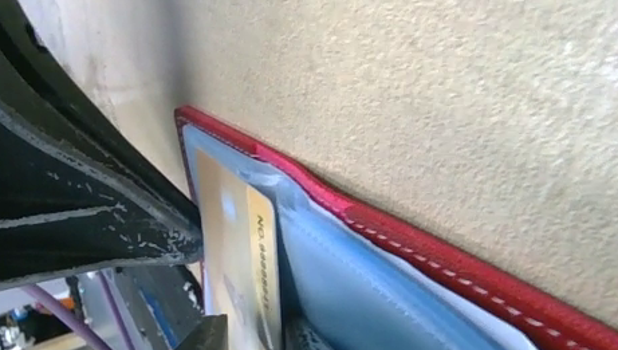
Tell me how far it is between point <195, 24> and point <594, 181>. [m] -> roughly 0.120 m
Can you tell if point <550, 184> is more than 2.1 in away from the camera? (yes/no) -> yes
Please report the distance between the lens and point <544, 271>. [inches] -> roughly 3.0 in
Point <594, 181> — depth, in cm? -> roughly 6.7 cm
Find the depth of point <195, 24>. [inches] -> roughly 6.3 in
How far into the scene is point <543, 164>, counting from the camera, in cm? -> roughly 7.3 cm
